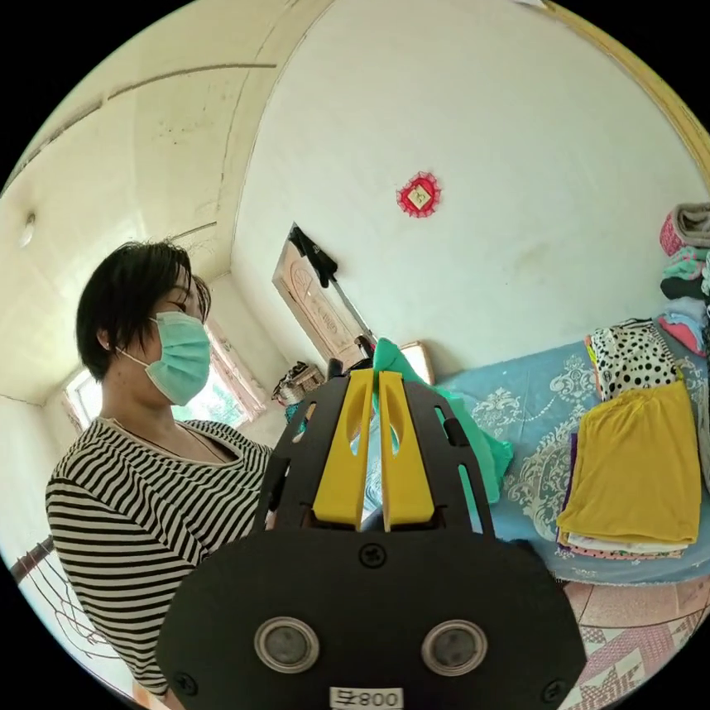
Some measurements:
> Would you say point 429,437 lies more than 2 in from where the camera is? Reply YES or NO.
YES
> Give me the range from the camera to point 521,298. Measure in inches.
approximately 39.2 in
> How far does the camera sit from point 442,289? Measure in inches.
approximately 51.8 in
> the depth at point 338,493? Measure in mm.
approximately 61 mm
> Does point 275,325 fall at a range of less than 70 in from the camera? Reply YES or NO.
NO
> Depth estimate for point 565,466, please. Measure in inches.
approximately 16.9 in
